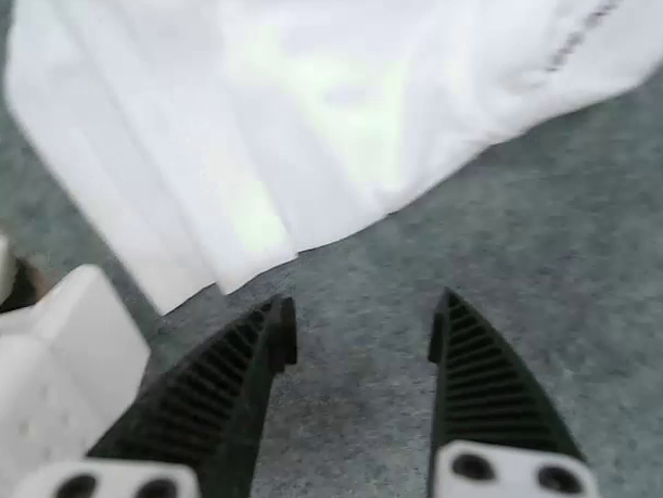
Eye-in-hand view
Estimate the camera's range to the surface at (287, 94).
16.7 centimeters.
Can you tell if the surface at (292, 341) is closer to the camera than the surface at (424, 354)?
Yes.
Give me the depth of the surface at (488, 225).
20.0 centimeters.
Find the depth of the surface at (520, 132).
18.5 centimeters.
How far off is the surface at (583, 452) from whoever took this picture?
26.5 centimeters.
